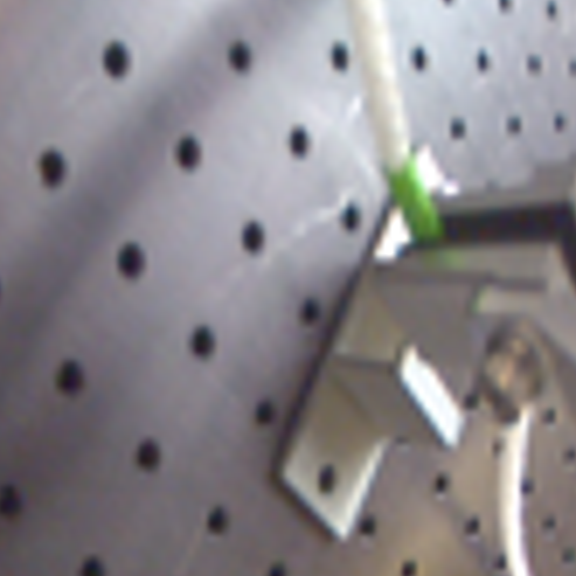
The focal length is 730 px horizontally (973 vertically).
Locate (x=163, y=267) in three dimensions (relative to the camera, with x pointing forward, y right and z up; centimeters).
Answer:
(16.8, -2.9, 0.4)

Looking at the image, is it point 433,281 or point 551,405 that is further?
point 551,405

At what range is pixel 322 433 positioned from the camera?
196mm

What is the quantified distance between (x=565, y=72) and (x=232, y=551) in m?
0.20

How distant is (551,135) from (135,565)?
20.2 cm

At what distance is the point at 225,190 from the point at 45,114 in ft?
0.16

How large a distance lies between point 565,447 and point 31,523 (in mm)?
223

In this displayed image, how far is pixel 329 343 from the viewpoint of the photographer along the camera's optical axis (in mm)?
202

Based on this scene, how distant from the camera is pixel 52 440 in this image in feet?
0.50

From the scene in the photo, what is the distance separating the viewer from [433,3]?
0.23 m

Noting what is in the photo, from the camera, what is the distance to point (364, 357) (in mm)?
192

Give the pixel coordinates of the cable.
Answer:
(364, 45)

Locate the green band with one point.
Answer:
[419,204]

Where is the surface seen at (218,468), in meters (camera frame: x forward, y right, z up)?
(0.180, -0.017, -0.034)

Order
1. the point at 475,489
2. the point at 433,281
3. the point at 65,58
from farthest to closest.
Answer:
the point at 475,489, the point at 65,58, the point at 433,281

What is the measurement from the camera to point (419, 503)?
22.9 centimetres

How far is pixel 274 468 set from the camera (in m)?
0.19

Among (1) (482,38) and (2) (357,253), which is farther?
(1) (482,38)

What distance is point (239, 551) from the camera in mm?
184

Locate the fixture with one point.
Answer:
(378,419)
